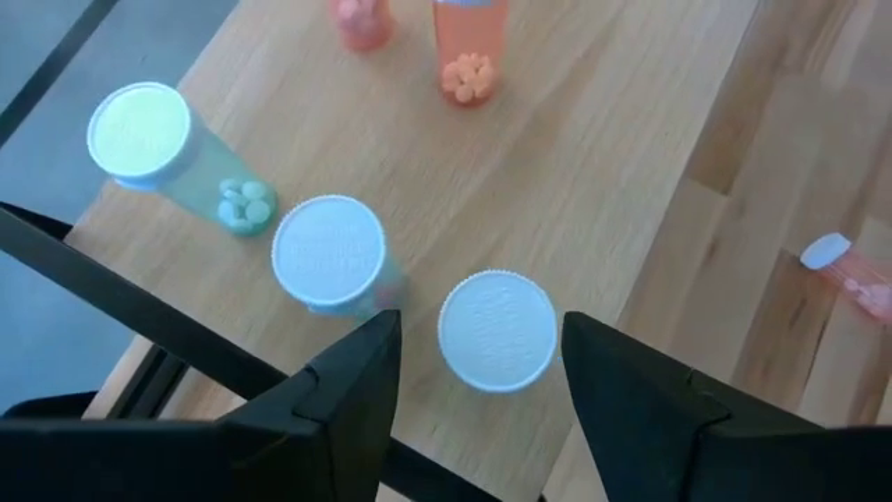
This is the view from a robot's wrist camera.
If the gripper moves 40cm in the direction it points, is it still short of the pink bottle at (828, 257), or not?
No
In which lateral direction, left or right, does the pink bottle at (828, 257) sit relative to the gripper?
Right
In the wrist image, what vertical offset does the small white-capped medicine bottle at (154, 145) have from the end effector's pointing axis, in cm?
Up by 4.3cm
Side offset from my fingertips to the small white-capped medicine bottle at (154, 145), in cm?
Left by 8.2cm
Distance from the end of the fingers to the white cap at (496, 328), please. (in cm)
1.5cm
At what distance from the camera does the small white-capped medicine bottle at (154, 145) appear, in cm?
10.8cm
